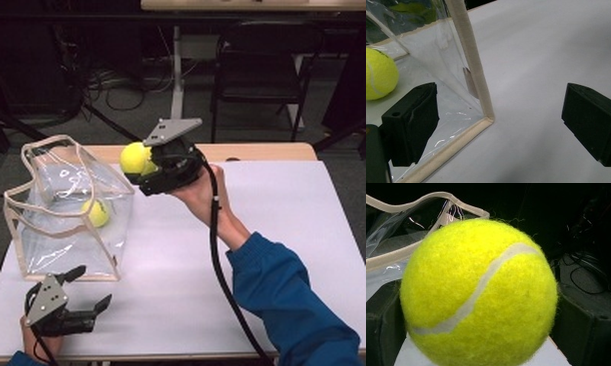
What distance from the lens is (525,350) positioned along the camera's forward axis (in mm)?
76

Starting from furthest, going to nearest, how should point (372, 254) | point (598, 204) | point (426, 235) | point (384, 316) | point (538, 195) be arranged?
point (598, 204), point (538, 195), point (426, 235), point (372, 254), point (384, 316)

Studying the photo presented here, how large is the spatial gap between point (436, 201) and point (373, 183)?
2.980 ft

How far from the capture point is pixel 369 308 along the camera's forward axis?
6.7cm

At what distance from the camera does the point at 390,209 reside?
0.274m

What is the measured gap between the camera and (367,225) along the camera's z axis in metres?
0.295

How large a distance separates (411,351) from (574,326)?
0.298m

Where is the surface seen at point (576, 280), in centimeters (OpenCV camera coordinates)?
(63.3, 4.2, 166.0)

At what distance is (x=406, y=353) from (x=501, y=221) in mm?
1385

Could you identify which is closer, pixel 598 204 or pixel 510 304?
pixel 510 304

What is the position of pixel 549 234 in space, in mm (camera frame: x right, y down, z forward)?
(427, -291, 1619)

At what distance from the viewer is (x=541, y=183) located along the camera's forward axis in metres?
1.362

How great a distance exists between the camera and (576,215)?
68.74 inches

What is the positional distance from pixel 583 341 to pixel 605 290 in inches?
69.63

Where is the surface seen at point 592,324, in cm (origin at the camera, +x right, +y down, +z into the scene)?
(3.3, 1.6, 7.3)

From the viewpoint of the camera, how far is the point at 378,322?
0.062 m

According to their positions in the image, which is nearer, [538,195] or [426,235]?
[426,235]

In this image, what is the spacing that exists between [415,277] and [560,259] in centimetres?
182.9

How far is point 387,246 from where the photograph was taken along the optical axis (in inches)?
14.85

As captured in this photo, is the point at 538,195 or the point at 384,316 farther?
the point at 538,195

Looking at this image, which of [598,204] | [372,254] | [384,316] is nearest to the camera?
[384,316]

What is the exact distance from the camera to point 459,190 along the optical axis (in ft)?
4.461
